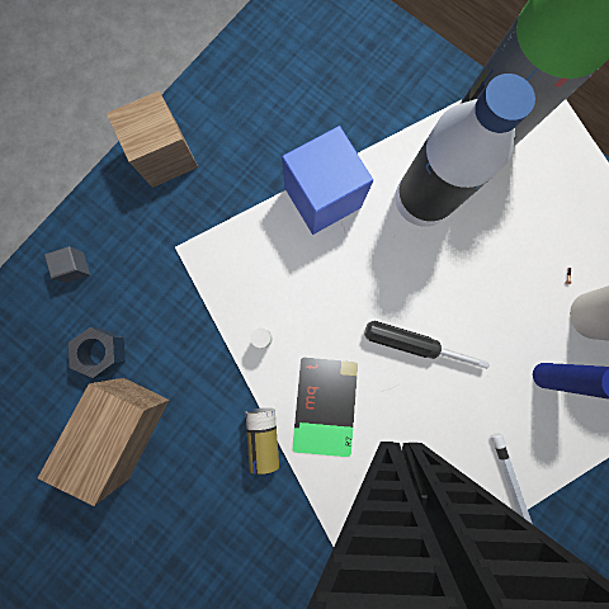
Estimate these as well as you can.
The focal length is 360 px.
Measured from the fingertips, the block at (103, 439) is 25.2 cm away.
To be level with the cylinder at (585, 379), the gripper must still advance 16.1 cm.
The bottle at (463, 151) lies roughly 21.3 cm from the fingertips.
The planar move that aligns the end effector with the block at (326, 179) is 1.8 cm to the left and 8.4 cm up.
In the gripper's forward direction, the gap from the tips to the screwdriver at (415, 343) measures 20.8 cm.
